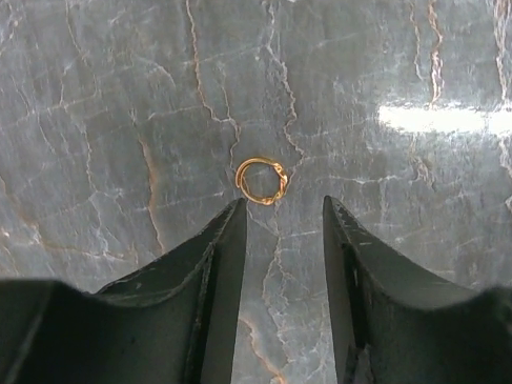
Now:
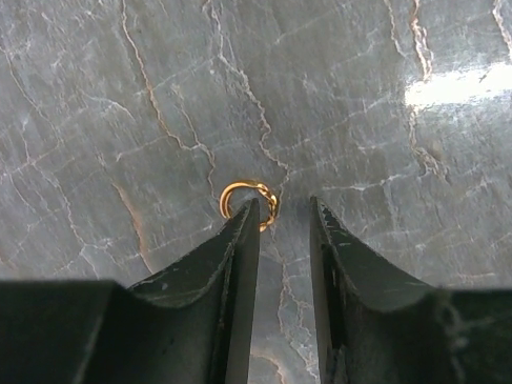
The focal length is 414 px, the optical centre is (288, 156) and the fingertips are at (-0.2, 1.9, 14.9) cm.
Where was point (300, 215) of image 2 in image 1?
[304, 196]
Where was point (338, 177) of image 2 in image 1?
[344, 169]
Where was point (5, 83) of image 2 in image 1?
[58, 28]
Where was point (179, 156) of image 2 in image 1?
[208, 125]
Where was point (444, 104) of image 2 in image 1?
[443, 124]
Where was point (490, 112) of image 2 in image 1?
[478, 137]
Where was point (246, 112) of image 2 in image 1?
[279, 98]
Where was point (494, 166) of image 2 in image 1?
[472, 182]
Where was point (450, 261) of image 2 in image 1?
[421, 256]
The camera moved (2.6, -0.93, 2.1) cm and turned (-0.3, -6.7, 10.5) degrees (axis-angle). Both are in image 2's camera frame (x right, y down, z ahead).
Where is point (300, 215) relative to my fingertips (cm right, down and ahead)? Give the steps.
Same point in image 1: (304, 196)
Lens distortion: small
Corrected for the turn = (304, 196) rotated by (0.3, 6.7, -10.5) degrees = (360, 186)
Parallax in x = 360 - 300 = 60 px
Pixels from centre = 360 - 288 = 72 px
Depth = (focal length * move right - pixels from centre * move ahead) / parallax = (414 * 2.6 - 72 * 2.1) / 60 = (1076.4 - 151.2) / 60 = 925.2 / 60 = 15.4 cm
Right of the camera = (x - centre x) * depth / focal length = (300 - 288) * 15.4 / 414 = 0.4 cm
Down from the camera = (y - centre y) * depth / focal length = (215 - 156) * 15.4 / 414 = 2.2 cm
From the fingertips = (right, down, depth) - fingertips = (0.4, 2.2, 15.4) - (-0.2, 1.9, 14.9) = (0.6, 0.3, 0.5) cm
Between the fingers? yes
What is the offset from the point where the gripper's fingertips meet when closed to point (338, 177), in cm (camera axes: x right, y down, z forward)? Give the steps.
Same point in image 1: (344, 169)
Lens distortion: small
Corrected for the turn = (344, 169) rotated by (0.3, 6.7, -10.5) degrees = (395, 152)
Parallax in x = 395 - 338 = 57 px
Pixels from centre = 395 - 288 = 107 px
Depth = (focal length * move right - pixels from centre * move ahead) / parallax = (414 * 2.6 - 107 * 2.1) / 57 = (1076.4 - 224.7) / 57 = 851.7 / 57 = 14.9 cm
Right of the camera = (x - centre x) * depth / focal length = (338 - 288) * 14.9 / 414 = 1.8 cm
Down from the camera = (y - centre y) * depth / focal length = (177 - 156) * 14.9 / 414 = 0.8 cm
From the fingertips = (right, down, depth) - fingertips = (1.8, 0.8, 14.9) - (-0.2, 1.9, 14.9) = (2.0, -1.1, 0.0) cm
Between the fingers? maybe
